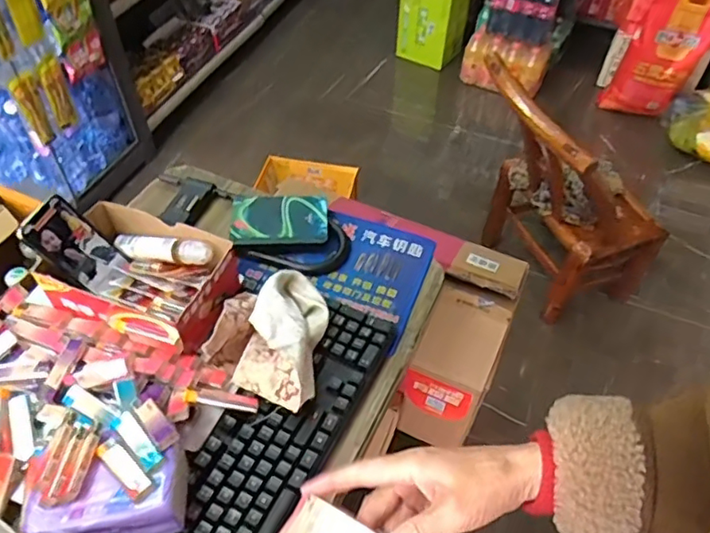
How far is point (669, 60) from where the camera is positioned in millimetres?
1879

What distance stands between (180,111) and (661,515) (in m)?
1.948

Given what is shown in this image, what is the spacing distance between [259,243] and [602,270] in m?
1.002

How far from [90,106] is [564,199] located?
4.345 ft

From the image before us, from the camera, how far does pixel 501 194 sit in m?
1.580

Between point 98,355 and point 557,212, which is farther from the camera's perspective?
point 557,212

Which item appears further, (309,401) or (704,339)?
(704,339)

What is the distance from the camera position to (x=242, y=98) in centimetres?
208.7

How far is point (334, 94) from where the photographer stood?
2.180 metres

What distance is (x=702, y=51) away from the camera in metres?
1.874

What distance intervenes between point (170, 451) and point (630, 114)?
202.4cm

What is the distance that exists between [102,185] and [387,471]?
165.0 cm

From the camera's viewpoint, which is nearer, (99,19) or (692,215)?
(99,19)

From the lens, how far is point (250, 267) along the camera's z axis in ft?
2.645

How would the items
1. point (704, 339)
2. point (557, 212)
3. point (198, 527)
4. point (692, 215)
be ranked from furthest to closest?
point (692, 215), point (704, 339), point (557, 212), point (198, 527)

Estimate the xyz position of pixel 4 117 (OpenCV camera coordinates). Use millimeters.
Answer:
(-944, -401, 1551)

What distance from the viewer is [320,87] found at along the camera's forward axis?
2.143m

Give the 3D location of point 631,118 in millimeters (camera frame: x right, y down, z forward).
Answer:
(989, -530, 2053)

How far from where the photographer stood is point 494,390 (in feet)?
4.780

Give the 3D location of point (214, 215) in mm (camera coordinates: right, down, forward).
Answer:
(-215, -77, 880)

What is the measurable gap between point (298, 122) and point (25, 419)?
169.2 cm

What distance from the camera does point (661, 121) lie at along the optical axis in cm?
202.8

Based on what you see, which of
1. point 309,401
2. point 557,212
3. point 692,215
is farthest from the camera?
point 692,215
